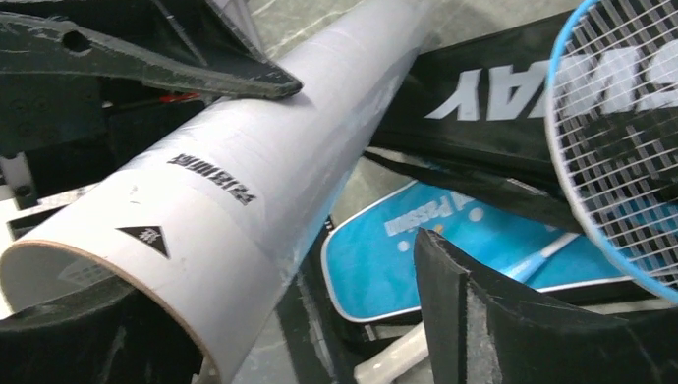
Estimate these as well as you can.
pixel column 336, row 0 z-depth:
531 millimeters.
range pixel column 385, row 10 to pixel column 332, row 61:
111 millimeters.
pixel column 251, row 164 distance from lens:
128 millimeters.
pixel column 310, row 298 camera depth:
488 millimeters.
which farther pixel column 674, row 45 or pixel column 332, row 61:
Pixel column 674, row 45.
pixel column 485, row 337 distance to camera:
86 millimeters.
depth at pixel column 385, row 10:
288 millimeters.
